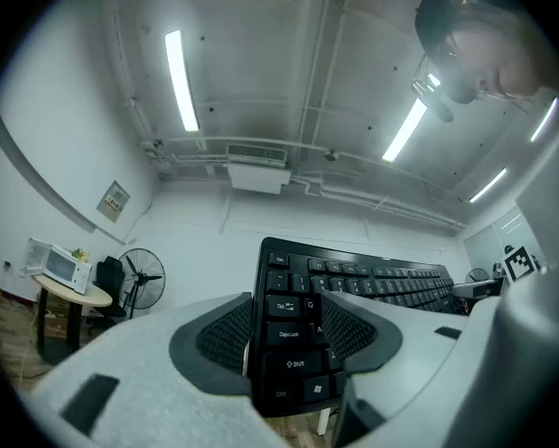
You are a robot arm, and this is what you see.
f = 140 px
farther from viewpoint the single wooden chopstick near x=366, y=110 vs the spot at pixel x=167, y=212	not in frame
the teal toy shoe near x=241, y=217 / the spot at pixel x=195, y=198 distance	teal toy shoe not visible
